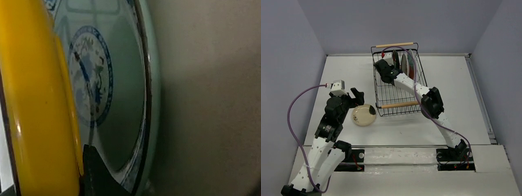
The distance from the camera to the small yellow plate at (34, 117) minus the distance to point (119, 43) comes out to -67 mm.
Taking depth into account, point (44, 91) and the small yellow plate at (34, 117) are 7 mm apart.
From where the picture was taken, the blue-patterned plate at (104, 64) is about 161 mm away.
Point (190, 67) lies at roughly 109 mm from the camera.
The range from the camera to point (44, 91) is 84 mm.
